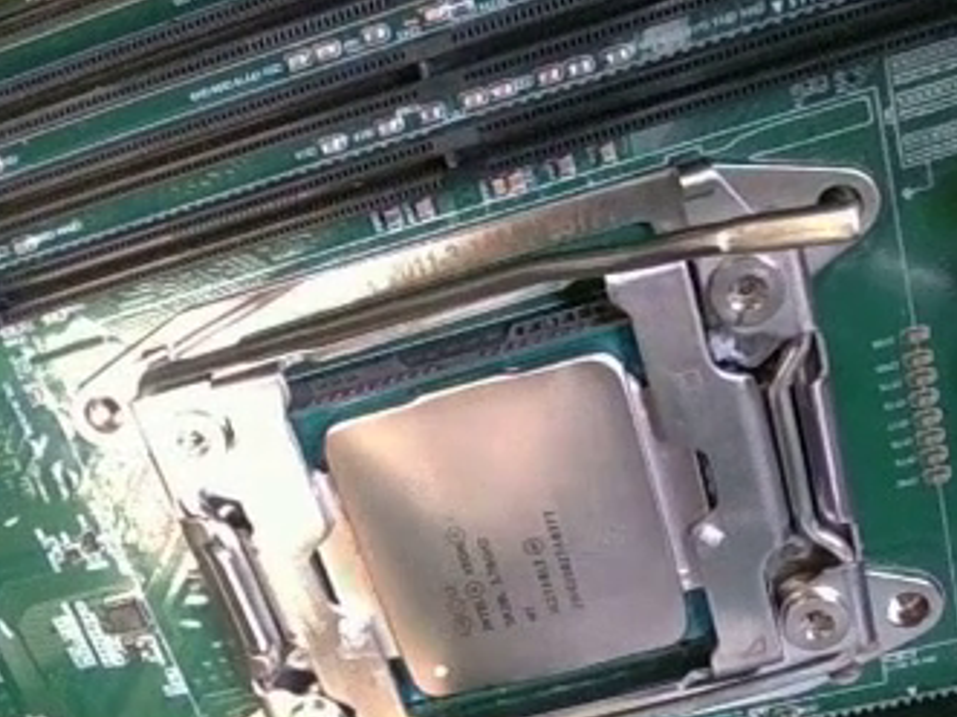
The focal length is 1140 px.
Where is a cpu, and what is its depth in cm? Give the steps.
Position in the image: (518, 556)
Edge pixels: (365, 567), (657, 499)
Apparent size = √((657 - 365)² + (567 - 499)²) = 300 px
True size ≈ 3.8 cm
Depth = focal length × true size / apparent size = 1140 × 3.8 / 300 = 14.4 cm
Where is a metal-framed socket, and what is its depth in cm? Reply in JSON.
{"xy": [779, 432], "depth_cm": 13.9}
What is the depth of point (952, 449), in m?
0.144
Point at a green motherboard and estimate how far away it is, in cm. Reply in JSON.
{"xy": [53, 576], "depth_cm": 16.3}
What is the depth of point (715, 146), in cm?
13.0
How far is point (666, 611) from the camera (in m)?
0.147
